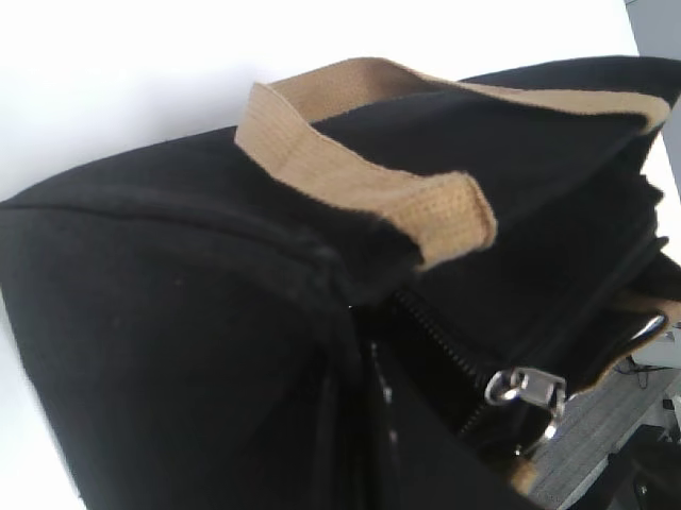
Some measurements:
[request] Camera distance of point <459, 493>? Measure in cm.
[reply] Roughly 6.5 cm from the viewpoint.
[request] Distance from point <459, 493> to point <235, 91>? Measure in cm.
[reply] I'd say 30.3 cm.
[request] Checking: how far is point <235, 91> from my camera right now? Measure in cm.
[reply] Maybe 32.9 cm.
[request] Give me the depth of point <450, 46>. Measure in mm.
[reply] It's roughly 453 mm from the lens.
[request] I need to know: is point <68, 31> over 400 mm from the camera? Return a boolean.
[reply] False
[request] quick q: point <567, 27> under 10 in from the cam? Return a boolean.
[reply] False
